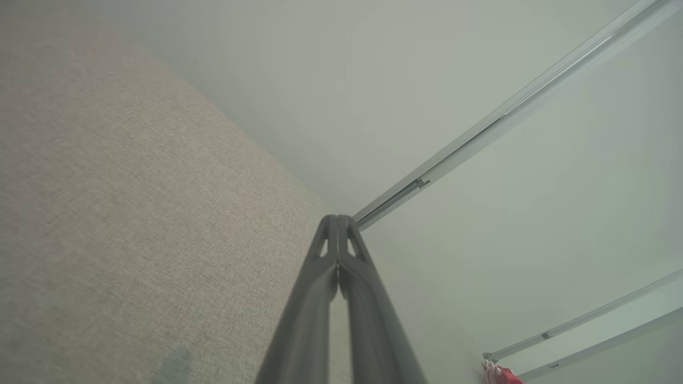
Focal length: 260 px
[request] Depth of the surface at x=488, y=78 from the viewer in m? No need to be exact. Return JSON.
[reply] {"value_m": 0.60}
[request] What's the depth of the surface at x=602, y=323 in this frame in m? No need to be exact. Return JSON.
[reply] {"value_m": 0.94}
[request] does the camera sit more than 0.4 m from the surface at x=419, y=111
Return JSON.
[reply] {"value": true}
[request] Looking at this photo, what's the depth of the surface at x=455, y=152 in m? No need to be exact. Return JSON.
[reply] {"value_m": 0.70}
